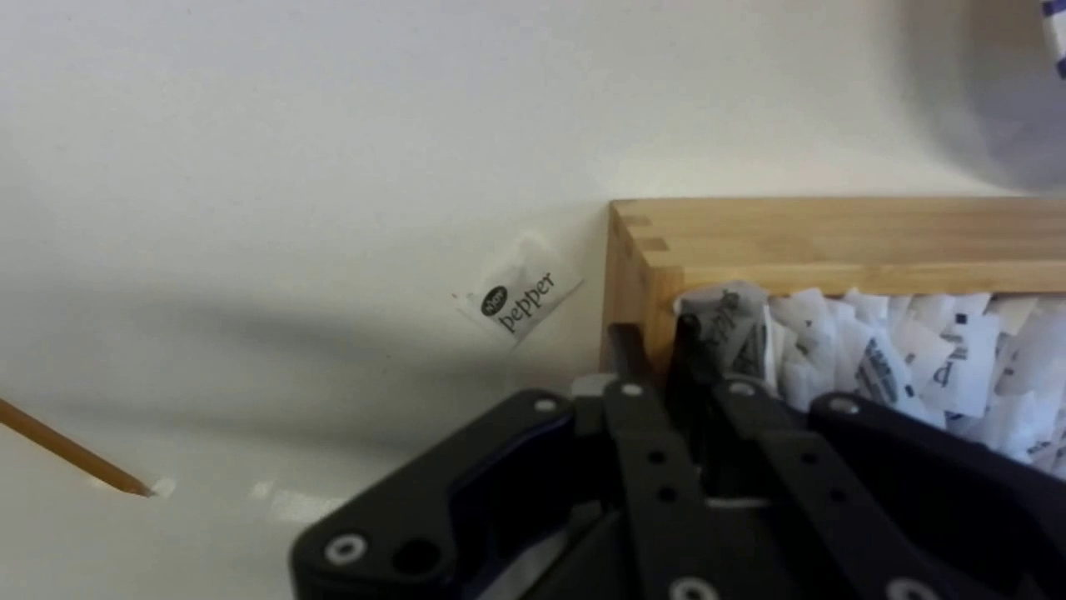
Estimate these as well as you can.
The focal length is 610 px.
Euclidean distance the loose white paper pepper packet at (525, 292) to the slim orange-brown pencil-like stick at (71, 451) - 7.0 inches
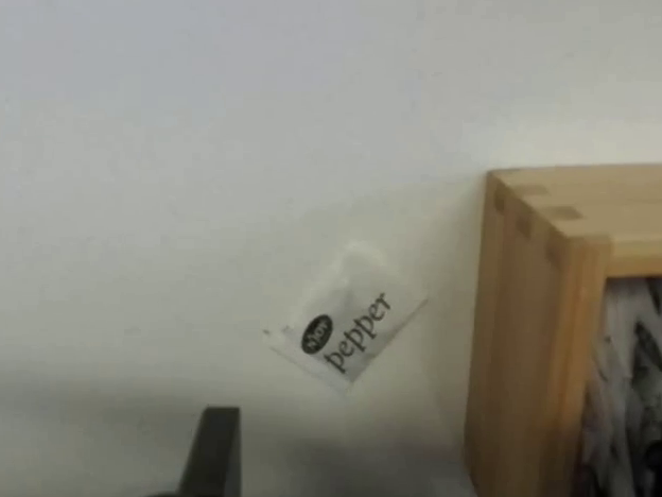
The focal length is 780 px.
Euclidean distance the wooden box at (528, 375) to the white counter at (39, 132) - 5.1 inches
